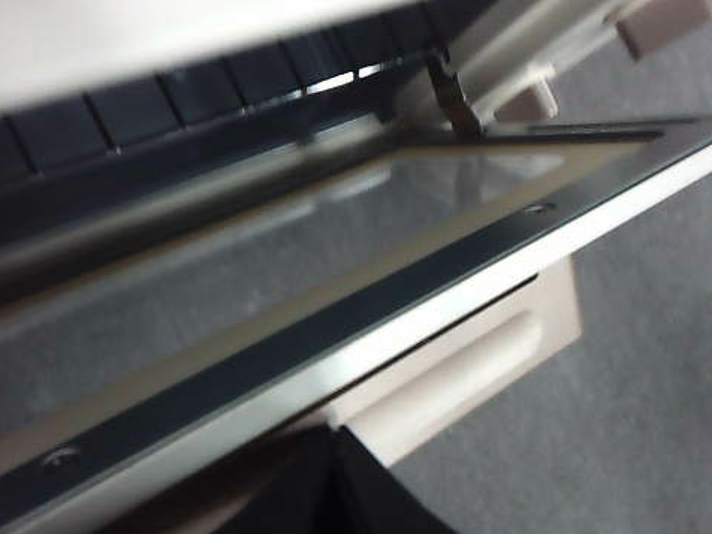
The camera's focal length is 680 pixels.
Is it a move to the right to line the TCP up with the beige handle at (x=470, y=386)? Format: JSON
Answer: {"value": true}
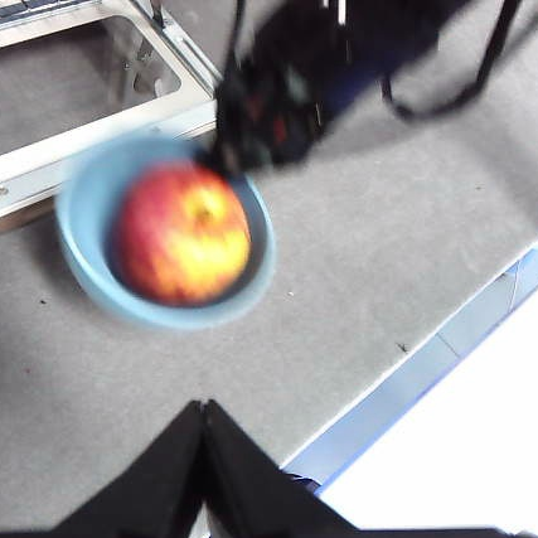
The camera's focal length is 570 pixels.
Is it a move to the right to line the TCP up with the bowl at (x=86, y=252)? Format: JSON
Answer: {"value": false}
